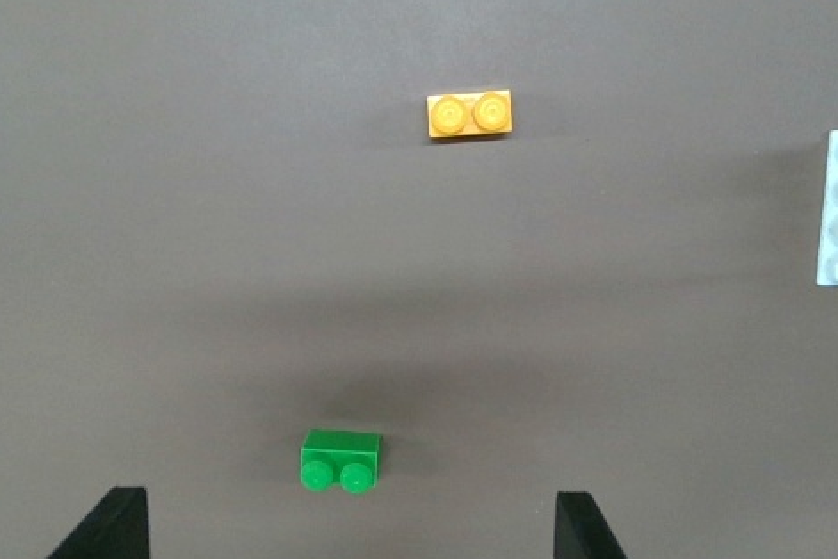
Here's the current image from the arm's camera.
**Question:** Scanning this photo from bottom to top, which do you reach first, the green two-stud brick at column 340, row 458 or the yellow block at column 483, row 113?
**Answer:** the green two-stud brick

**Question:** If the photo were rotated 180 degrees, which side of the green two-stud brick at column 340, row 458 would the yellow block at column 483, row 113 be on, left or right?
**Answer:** left

